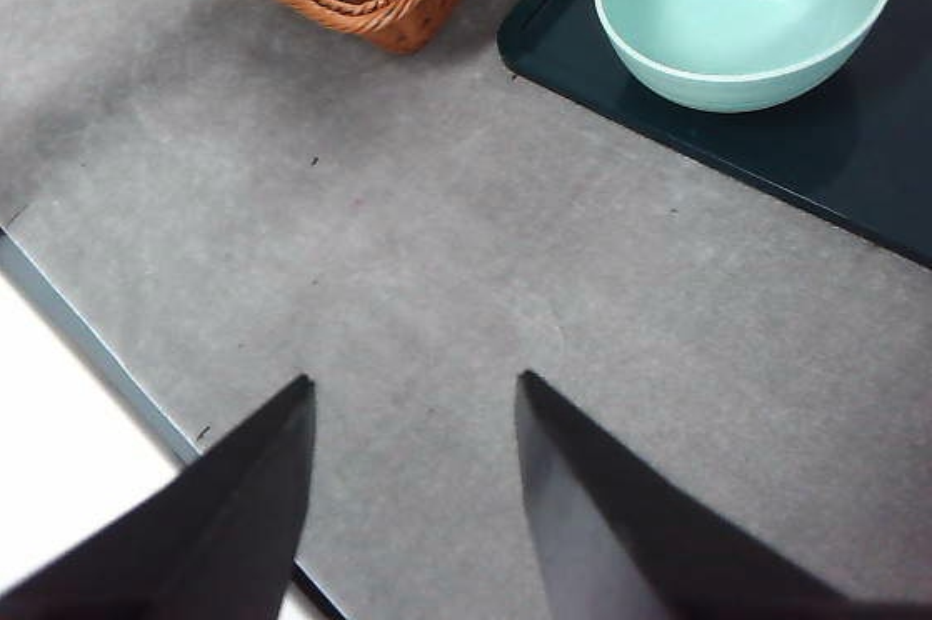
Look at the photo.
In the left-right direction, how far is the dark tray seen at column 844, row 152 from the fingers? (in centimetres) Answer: 18.9 cm to the right
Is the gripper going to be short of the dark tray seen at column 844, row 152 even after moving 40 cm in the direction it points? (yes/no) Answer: no
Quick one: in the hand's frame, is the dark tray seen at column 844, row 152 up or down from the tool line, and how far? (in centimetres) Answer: 2.1 cm down
